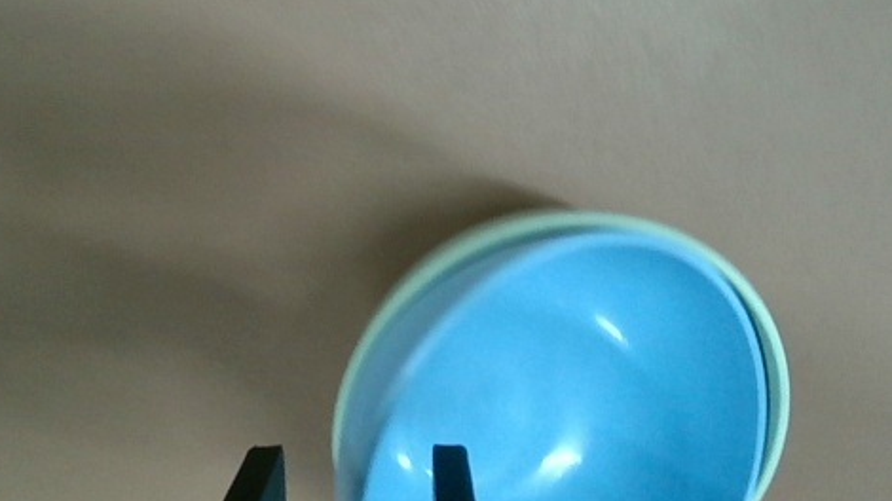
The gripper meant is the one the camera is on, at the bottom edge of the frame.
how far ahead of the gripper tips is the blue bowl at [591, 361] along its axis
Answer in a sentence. The fingertips would come level with the blue bowl at [591, 361] after a forward move of 8.7 cm.
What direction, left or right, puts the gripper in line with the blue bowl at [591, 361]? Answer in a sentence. Measured against the claw, the blue bowl at [591, 361] lies right.
